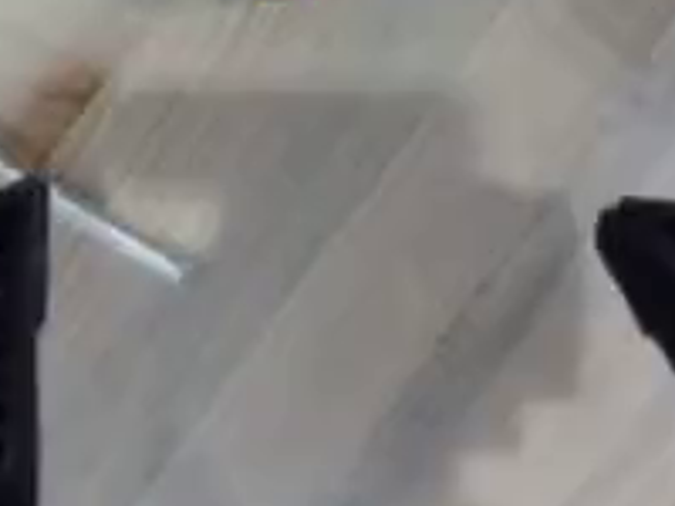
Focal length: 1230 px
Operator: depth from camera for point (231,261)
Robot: 41.2 cm
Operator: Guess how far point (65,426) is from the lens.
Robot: 40.6 cm
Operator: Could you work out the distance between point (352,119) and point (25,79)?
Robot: 11.0 cm
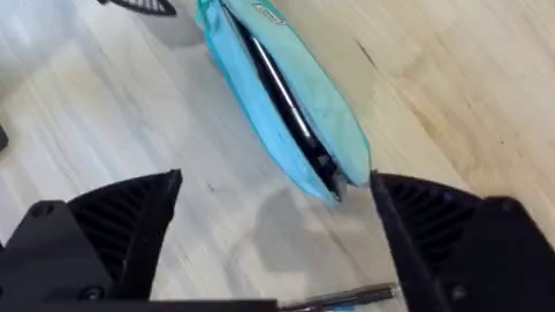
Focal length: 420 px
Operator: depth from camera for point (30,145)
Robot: 47.7 cm
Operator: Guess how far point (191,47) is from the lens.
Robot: 45.2 cm
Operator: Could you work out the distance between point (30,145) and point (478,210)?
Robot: 48.5 cm
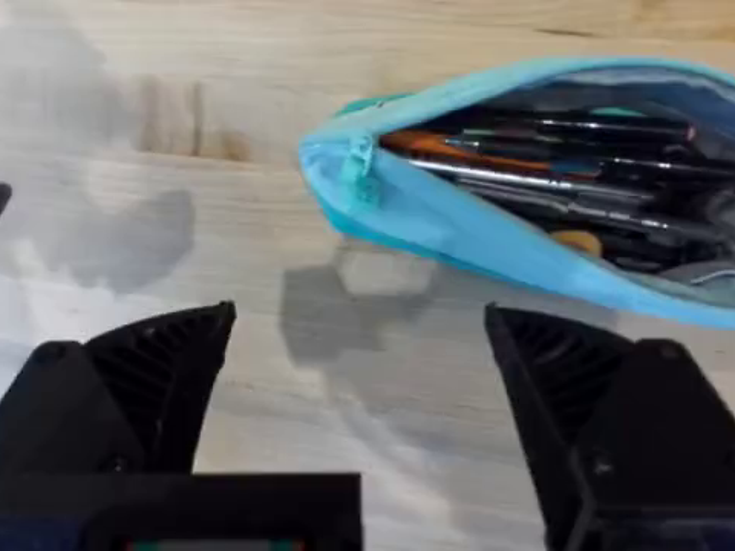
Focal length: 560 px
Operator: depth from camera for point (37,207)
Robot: 36.2 cm
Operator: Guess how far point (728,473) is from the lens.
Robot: 10.6 cm
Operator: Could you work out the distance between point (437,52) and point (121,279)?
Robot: 24.1 cm
